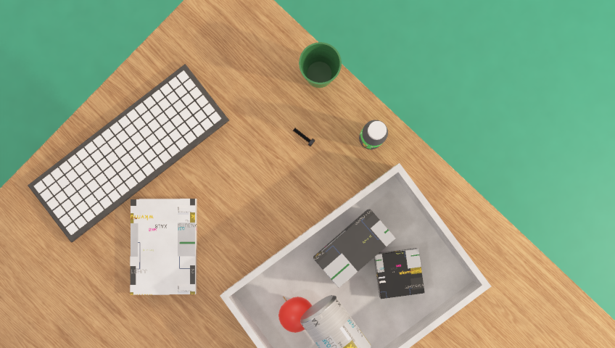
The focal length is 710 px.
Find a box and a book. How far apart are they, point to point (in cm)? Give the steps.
Box: at (354, 248), depth ≈ 121.7 cm
Book: at (164, 246), depth ≈ 127.4 cm
Offset across the image ≈ 33.5 cm
Depth offset = 127.4 − 121.7 = 5.7 cm
Total distance = √(offset across the image² + depth offset²) = √(33.5² + 5.7²) = 34.0 cm
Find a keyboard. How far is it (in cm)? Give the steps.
Pixel: (128, 153)
Edge pixels: (49, 214), (207, 92)
Apparent span = √((207 − 49)² + (214 − 92)²) = 200 px
True span ≈ 35.7 cm
Depth = focal length × true span ÷ apparent span = 710 × 35.7 ÷ 200 = 126.7 cm
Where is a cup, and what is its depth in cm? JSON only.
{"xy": [320, 64], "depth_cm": 130.2}
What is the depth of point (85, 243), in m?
1.29
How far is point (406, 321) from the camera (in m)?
1.28
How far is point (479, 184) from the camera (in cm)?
194.3
